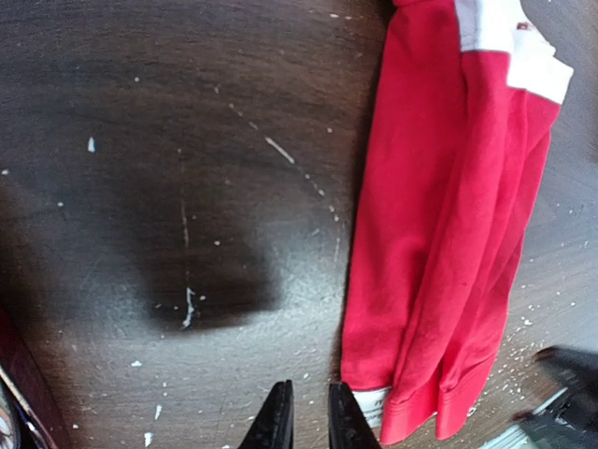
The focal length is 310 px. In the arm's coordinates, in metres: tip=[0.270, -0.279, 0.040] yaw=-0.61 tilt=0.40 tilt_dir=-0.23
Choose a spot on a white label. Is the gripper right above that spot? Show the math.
White label: pixel (372, 399)
Going straight down, the gripper lands at: (282, 342)
Error right in the image ≈ 0.035 m
Error up in the image ≈ -0.031 m
Image right, in the arm's axes = (cos(yaw), sin(yaw)) = (cos(-0.61), sin(-0.61)) = (0.820, -0.573)
Image up, in the arm's axes = (-sin(yaw), cos(yaw)) = (0.573, 0.820)
Move = error right × image right + error up × image up = 0.035 × (0.820, -0.573) + (-0.031) × (0.573, 0.820) = (0.011, -0.045) m
Goal = tip + move = (0.270, -0.279) + (0.011, -0.045) = (0.281, -0.324) m
Length of the move = √(0.011² + (-0.045)²) = 0.046 m
Lined up (within 0.02 m)? 0.046 ≥ 0.02, so no
